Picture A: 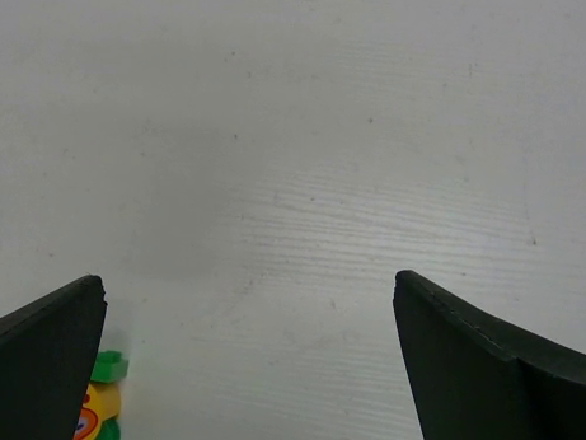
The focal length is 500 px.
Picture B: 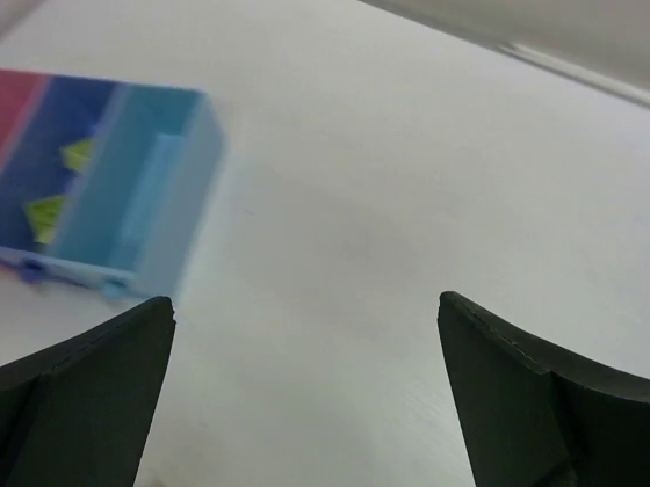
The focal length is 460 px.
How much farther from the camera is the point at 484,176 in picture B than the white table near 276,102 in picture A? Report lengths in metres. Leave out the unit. 0.06
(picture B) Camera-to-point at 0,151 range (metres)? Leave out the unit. 0.46
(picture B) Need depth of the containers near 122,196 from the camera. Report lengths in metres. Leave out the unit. 0.41
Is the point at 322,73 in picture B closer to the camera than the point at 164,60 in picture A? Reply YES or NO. NO
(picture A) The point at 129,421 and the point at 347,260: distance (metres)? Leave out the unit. 0.16
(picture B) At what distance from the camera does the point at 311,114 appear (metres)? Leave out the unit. 0.43
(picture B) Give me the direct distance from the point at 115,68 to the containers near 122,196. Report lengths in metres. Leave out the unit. 0.16
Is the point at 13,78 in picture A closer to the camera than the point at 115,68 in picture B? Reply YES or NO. YES
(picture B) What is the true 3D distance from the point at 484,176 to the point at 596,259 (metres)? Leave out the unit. 0.11
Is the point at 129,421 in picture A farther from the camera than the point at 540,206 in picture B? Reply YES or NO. NO
